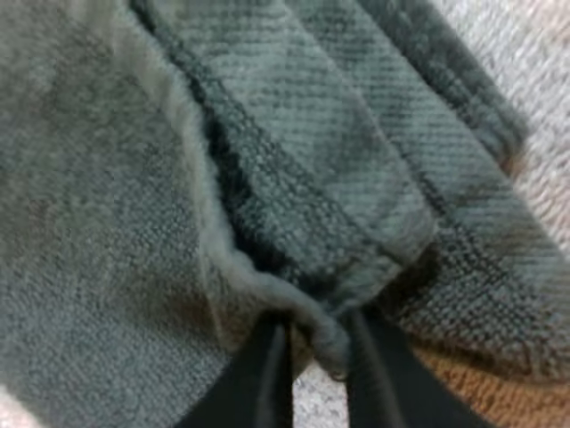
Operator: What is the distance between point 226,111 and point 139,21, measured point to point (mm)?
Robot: 35 millimetres.
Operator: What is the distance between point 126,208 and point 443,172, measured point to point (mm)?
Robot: 87 millimetres.
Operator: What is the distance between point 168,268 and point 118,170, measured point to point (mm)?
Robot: 31 millimetres.
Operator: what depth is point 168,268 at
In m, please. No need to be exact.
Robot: 0.15 metres.
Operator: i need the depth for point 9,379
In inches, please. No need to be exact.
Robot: 7 inches.
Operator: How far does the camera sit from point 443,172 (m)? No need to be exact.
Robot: 0.12 metres.
